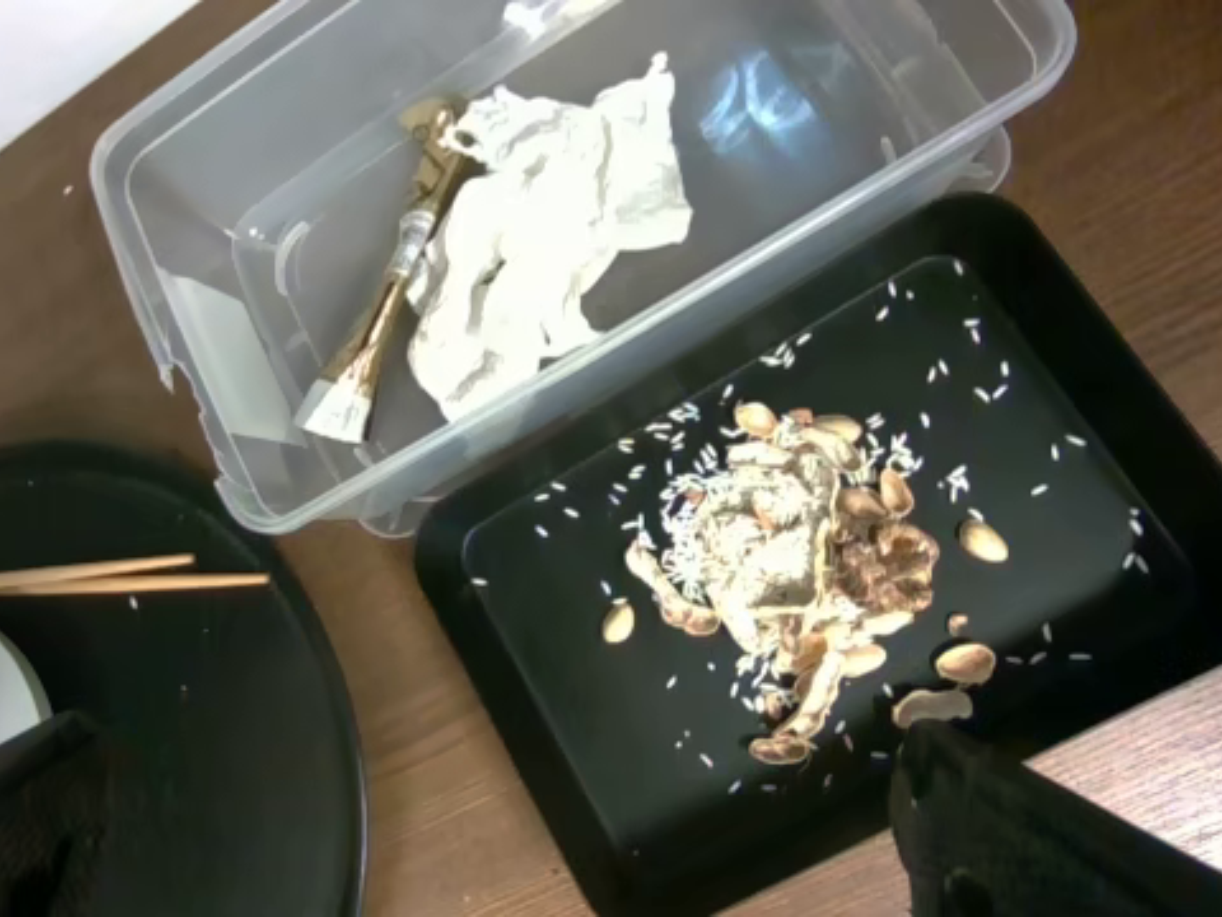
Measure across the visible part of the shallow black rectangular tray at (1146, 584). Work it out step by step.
Actual size ≈ 27.7 cm
Opposite edges: (505, 739), (1161, 389)
Size in the image = √((1161 - 505)² + (739 - 389)²) = 744 px
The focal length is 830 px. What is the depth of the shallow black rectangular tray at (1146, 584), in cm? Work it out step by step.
Depth = focal length · actual size / size in the image = 830 · 27.7 / 744 = 30.9 cm
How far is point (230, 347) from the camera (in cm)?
34.9
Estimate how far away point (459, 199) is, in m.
0.356
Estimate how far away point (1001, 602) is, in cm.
32.2
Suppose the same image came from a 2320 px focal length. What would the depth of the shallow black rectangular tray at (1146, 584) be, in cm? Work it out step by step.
Depth = focal length · actual size / size in the image = 2320 · 27.7 / 744 = 86.4 cm
